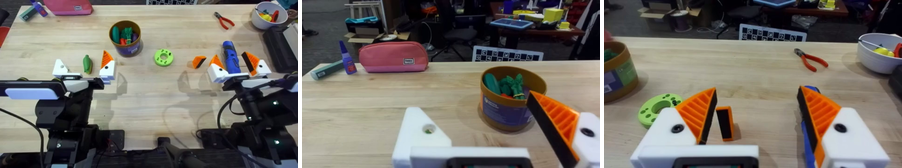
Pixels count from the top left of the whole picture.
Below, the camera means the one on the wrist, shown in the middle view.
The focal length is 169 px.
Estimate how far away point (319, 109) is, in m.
0.45
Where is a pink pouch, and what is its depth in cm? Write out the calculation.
Position in the image: (392, 57)
Endpoints: (359, 58), (427, 56)
Size in pixels = sqrt((427 - 359)^2 + (58 - 56)^2) = 68 px
Physical size ≈ 23.4 cm
Distance = focal length * physical size / size in pixels = 169 * 23.4 / 68 = 58.2 cm
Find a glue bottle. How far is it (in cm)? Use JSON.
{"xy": [346, 59], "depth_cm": 58.4}
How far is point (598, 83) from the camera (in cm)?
53.6
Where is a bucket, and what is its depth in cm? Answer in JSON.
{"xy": [511, 101], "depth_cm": 31.4}
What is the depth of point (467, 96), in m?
0.48
